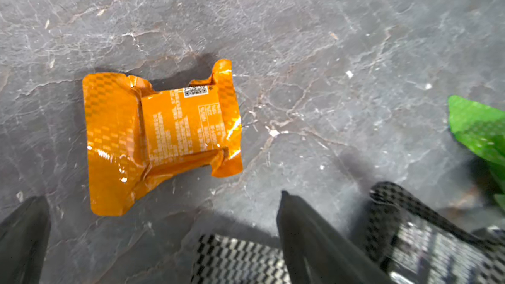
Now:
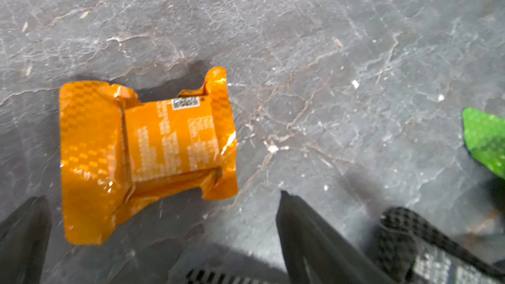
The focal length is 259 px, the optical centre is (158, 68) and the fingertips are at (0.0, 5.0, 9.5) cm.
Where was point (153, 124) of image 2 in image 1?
[167, 110]
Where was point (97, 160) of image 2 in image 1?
[118, 142]
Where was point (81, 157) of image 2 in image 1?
[104, 139]
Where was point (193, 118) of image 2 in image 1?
[203, 105]
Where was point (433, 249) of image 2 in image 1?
[416, 219]
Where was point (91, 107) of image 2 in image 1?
[111, 95]
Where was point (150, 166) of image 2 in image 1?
[164, 147]
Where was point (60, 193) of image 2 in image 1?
[86, 171]
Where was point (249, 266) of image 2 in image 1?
[253, 235]
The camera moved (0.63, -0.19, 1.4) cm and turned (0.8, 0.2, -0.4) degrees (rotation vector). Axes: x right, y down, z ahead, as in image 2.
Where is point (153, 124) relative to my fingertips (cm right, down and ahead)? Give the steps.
In image 1: (167, 110)
Lens distortion: small
Corrected for the turn = (167, 110) rotated by (-0.8, -0.2, 0.4) degrees = (166, 114)
Disparity in x = 166 − 153 = 13 px
Pixels from centre = 166 − 158 = 8 px
Depth = (focal length × move right − pixels from centre × move ahead) / disparity = (259 × 0.63 − 8 × 1.4) / 13 = (163.17 − 11.2) / 13 = 151.97 / 13 = 11.7 cm
Right of the camera = (x − centre x) × depth / focal length = (153 − 158) × 11.7 / 259 = -0.2 cm
Down from the camera = (y − centre y) × depth / focal length = (124 − 68) × 11.7 / 259 = 2.5 cm
Offset = (right, down, depth) − fingertips = (-0.2, 2.5, 11.7) − (0.0, 5.0, 9.5) = (-0.2, -2.5, 2.2) cm
Between the fingers? no
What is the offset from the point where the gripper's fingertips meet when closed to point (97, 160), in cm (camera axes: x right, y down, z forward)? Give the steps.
In image 1: (118, 142)
Lens distortion: small
Corrected for the turn = (118, 142) rotated by (-0.8, -0.2, 0.4) degrees = (116, 146)
Disparity in x = 116 − 97 = 19 px
Pixels from centre = 116 − 158 = -42 px
Depth = (focal length × move right − pixels from centre × move ahead) / disparity = (259 × 0.63 − (-42) × 1.4) / 19 = (163.17 − (-58.8)) / 19 = 221.97 / 19 = 11.7 cm
Right of the camera ≈ -2.8 cm
Down from the camera ≈ 3.9 cm
Offset = (right, down, depth) − fingertips = (-2.8, 3.9, 11.7) − (0.0, 5.0, 9.5) = (-2.8, -1.1, 2.2) cm
Between the fingers? no
